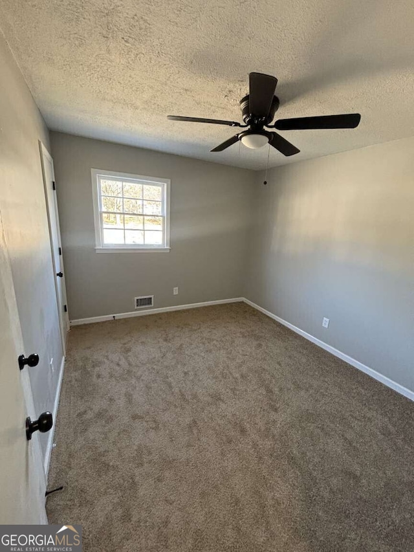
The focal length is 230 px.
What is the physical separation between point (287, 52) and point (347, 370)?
2.86 metres

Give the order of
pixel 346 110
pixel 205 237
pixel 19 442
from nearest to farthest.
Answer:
pixel 19 442, pixel 346 110, pixel 205 237

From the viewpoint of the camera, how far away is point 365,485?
1.43 metres

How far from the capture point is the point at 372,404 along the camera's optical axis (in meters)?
2.08

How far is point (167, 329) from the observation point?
322 cm

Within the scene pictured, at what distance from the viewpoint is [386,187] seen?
2.29 m

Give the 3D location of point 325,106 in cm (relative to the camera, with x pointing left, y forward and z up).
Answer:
(-88, 168, 126)

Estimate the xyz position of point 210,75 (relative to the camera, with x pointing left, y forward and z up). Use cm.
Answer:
(-2, 142, 126)

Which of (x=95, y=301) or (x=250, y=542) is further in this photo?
(x=95, y=301)

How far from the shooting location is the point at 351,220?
2611mm

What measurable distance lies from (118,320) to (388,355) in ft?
11.1

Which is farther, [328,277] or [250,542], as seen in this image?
[328,277]

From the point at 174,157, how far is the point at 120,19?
2.32 m

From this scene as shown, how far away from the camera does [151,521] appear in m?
1.20

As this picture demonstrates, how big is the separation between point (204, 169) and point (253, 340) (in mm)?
2676

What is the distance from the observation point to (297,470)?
4.90 feet

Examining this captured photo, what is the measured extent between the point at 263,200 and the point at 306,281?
157 centimetres

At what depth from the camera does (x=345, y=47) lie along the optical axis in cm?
113

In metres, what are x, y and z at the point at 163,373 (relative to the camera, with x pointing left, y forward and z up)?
(0.45, 2.33, -1.00)

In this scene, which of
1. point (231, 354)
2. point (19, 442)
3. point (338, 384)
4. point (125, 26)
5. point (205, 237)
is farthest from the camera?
point (205, 237)

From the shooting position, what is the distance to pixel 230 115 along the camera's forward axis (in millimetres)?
1947

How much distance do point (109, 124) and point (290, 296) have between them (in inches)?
124

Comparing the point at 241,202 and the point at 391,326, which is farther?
the point at 241,202
